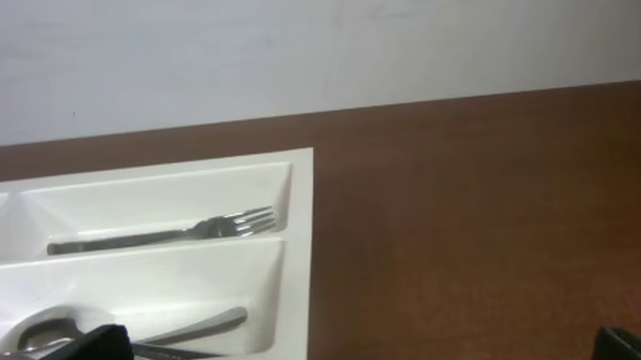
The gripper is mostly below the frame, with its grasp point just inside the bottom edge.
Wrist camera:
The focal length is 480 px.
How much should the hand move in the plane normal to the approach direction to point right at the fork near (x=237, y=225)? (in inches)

Go 4.2in left and 5.7in down.

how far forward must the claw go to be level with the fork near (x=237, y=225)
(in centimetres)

Something like 29.2cm.

